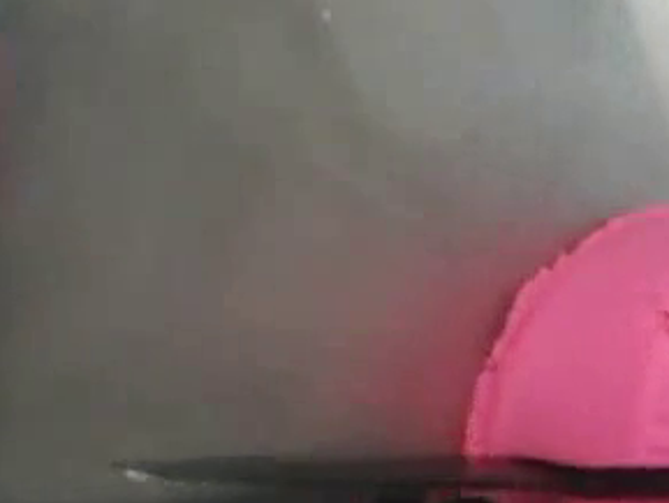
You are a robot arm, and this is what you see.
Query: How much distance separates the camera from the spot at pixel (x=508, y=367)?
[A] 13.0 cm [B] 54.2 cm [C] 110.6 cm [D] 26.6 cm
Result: A
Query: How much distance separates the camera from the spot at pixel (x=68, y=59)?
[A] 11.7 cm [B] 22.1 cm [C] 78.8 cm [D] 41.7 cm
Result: A
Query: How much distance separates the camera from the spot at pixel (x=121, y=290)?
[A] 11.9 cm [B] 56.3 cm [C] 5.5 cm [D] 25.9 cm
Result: A
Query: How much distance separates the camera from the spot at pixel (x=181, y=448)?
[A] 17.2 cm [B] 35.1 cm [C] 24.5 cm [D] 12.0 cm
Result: D
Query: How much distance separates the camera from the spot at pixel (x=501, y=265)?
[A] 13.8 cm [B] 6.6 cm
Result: A
